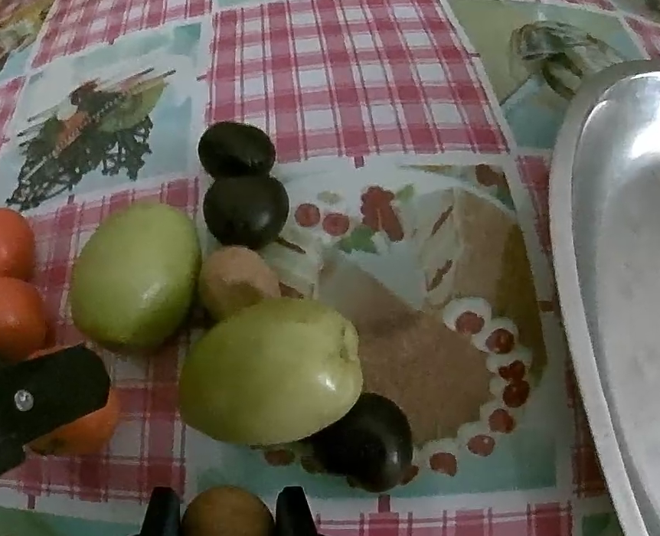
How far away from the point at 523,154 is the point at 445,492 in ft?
0.430

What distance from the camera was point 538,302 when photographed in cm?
15.0

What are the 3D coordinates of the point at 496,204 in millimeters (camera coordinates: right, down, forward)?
(62, -26, 167)

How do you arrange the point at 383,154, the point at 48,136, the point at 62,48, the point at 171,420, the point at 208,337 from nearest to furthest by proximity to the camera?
the point at 208,337 → the point at 171,420 → the point at 383,154 → the point at 48,136 → the point at 62,48

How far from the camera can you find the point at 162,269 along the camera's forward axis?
131mm

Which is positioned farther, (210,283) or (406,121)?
(406,121)

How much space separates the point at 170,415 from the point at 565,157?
15.5cm

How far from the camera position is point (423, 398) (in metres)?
0.139

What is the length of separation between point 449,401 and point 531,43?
0.189 metres

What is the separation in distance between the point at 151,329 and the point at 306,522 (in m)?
0.072

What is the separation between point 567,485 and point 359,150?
13.9cm

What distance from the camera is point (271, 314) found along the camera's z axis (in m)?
0.116

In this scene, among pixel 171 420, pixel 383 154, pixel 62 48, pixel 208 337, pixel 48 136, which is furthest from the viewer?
pixel 62 48

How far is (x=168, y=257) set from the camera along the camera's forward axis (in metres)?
0.133

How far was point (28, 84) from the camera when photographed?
237mm

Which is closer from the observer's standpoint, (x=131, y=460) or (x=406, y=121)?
(x=131, y=460)

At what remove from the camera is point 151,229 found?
136 mm

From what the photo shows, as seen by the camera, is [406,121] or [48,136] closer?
[406,121]

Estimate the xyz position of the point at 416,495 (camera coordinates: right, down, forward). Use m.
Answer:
(0.028, 0.065, 0.126)

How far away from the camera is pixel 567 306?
0.377 ft

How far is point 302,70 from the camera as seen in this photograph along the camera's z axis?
8.08 inches

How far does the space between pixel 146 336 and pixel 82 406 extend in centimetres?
3.3

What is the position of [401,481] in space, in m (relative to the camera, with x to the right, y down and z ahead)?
(0.023, 0.061, 0.128)
